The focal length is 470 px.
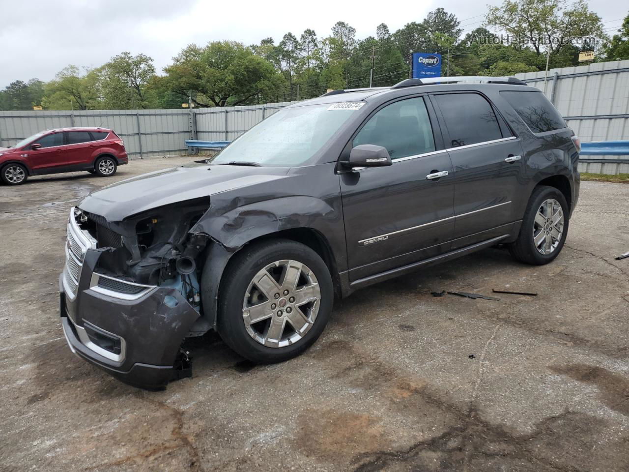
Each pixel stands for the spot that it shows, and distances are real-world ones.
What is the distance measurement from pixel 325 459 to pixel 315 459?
0.05 meters

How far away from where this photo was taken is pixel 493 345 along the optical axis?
127 inches

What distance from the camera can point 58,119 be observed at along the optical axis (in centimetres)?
2255

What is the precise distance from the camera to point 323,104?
3967mm

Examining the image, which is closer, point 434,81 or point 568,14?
point 434,81

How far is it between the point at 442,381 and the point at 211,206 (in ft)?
5.63

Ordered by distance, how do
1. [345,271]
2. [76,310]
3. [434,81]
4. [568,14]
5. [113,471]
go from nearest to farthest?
[113,471] < [76,310] < [345,271] < [434,81] < [568,14]

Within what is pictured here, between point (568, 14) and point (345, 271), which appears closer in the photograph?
point (345, 271)

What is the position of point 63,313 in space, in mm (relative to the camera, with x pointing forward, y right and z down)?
(3080, -1637, 508)

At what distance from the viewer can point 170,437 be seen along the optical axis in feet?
7.82

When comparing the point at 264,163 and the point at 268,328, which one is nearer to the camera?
the point at 268,328

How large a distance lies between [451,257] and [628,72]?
1117 centimetres

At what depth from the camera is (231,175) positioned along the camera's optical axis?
3211 mm

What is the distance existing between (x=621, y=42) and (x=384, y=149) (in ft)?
183

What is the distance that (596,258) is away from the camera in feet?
16.6

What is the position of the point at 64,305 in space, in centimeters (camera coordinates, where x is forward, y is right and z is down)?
(305, -162, 45)

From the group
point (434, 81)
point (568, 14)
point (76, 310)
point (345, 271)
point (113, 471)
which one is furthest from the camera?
point (568, 14)

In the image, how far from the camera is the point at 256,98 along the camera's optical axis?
66.4 meters

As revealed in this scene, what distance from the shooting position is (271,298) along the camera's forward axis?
2.93 metres

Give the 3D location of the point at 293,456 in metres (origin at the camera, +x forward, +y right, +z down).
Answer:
(2.22, -0.10, 1.04)

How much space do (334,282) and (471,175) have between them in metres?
1.57

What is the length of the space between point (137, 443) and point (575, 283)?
12.8 feet

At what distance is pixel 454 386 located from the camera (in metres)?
2.75
